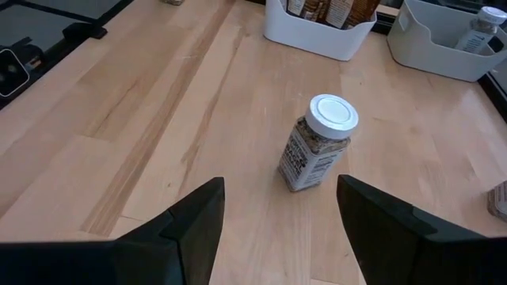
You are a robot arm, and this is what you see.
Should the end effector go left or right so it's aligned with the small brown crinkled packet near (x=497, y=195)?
It's right for the small brown crinkled packet near (x=497, y=195).
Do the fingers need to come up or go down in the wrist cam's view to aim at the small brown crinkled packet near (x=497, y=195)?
Shift down.
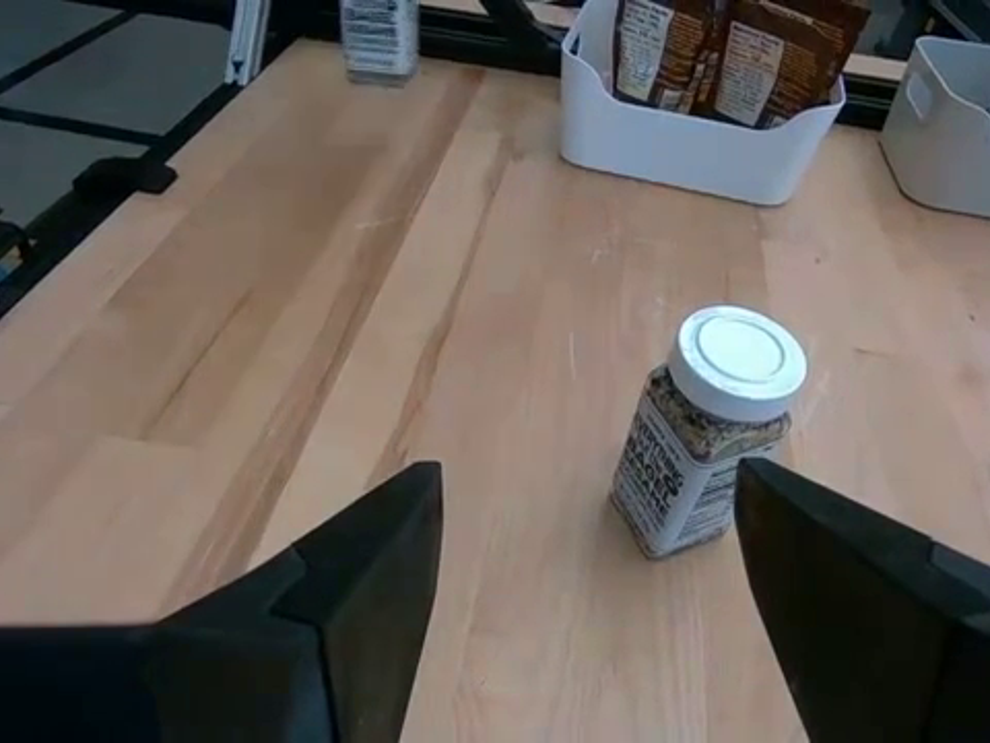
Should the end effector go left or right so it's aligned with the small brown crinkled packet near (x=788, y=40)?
It's right for the small brown crinkled packet near (x=788, y=40).
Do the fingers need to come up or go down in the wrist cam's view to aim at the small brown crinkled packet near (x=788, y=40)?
Shift up.
